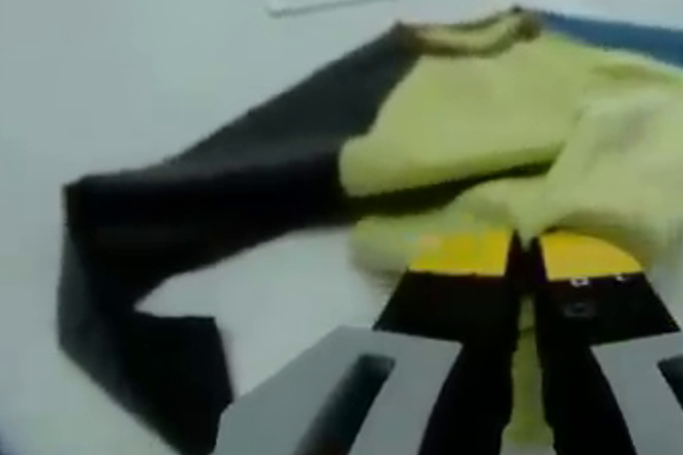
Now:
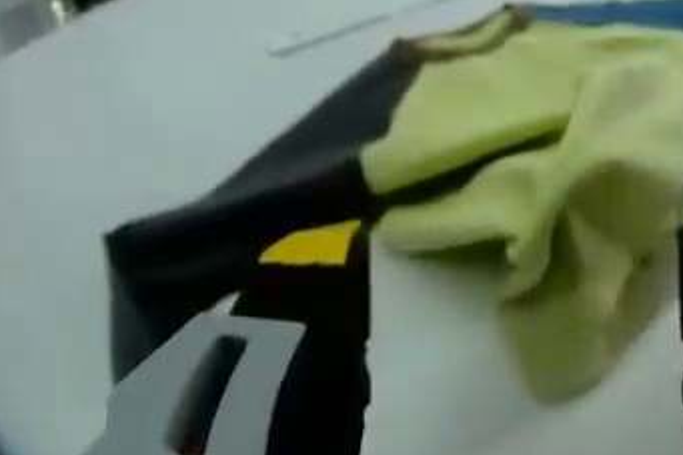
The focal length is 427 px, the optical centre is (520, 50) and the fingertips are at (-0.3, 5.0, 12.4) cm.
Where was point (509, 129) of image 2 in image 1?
[500, 150]
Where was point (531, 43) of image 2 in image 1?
[537, 54]
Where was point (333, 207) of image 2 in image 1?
[303, 203]
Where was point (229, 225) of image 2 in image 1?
[190, 200]
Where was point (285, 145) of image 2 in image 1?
[263, 119]
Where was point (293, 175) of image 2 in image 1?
[267, 157]
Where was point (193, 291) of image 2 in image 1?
[144, 264]
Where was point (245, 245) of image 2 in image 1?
[202, 224]
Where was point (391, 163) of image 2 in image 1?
[371, 165]
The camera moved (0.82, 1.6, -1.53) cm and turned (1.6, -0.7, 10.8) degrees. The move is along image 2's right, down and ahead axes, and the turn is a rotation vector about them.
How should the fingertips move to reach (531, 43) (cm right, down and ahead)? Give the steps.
Match in image 1: (537, 54)
Lens distortion: small
Without the rotation = (537, 54) rotated by (-1.6, 0.7, -10.8) degrees = (544, 62)
Disparity in y = 62 − 43 = 19 px
Pixels from centre = 62 − 50 = 12 px
Depth = (focal length × move down − pixels from centre × move ahead) / disparity = (427 × 1.6 − 12 × (-1.53)) / 19 = (683.2 − (-18.36)) / 19 = 701.56 / 19 = 36.9 cm
Right of the camera = (x − centre x) × depth / focal length = (531 − 520) × 36.9 / 427 = 1.0 cm
Down from the camera = (y − centre y) × depth / focal length = (43 − 50) × 36.9 / 427 = -0.6 cm
From the fingertips = (right, down, depth) − fingertips = (1.0, -0.6, 36.9) − (-0.3, 5.0, 12.4) = (1.3, -5.6, 24.5) cm
Would closing now pinch that exact spot? no
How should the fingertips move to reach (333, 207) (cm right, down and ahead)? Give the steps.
Match in image 1: (303, 203)
Lens distortion: too large to triangulate
Depth by eye ≈ 19.2 cm
Right of the camera ≈ -9.5 cm
Down from the camera ≈ 8.0 cm
From the fingertips = (right, down, depth) − fingertips = (-9.5, 8.0, 19.2) − (-0.3, 5.0, 12.4) = (-9.2, 3.0, 6.8) cm
Would closing now pinch that exact spot? no
